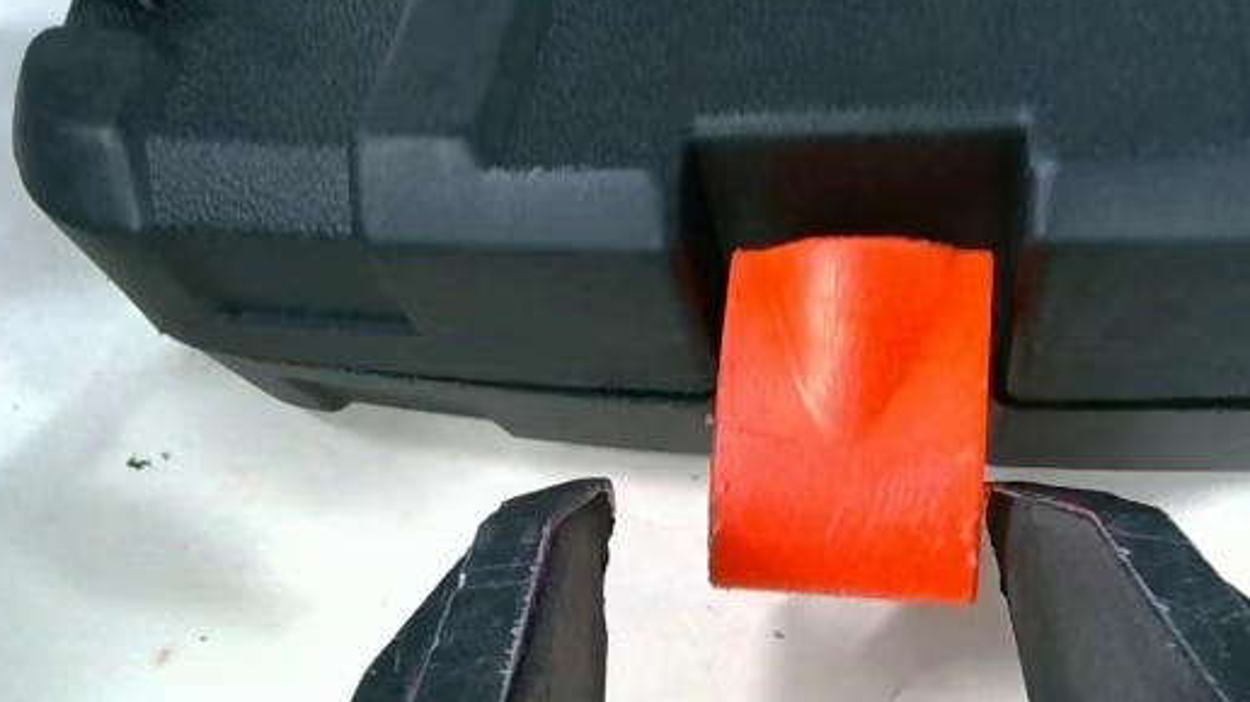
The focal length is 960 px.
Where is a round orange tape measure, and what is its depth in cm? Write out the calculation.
Position in the image: (851, 405)
Endpoints: (840, 593), (863, 238)
Apparent span = sqrt((863 - 840)^2 + (593 - 238)^2) = 356 px
Real span ≈ 3.8 cm
Depth = focal length * real span / apparent span = 960 * 3.8 / 356 = 10.2 cm
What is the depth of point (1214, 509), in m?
0.135
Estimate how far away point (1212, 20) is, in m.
0.100
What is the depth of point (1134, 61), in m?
0.099
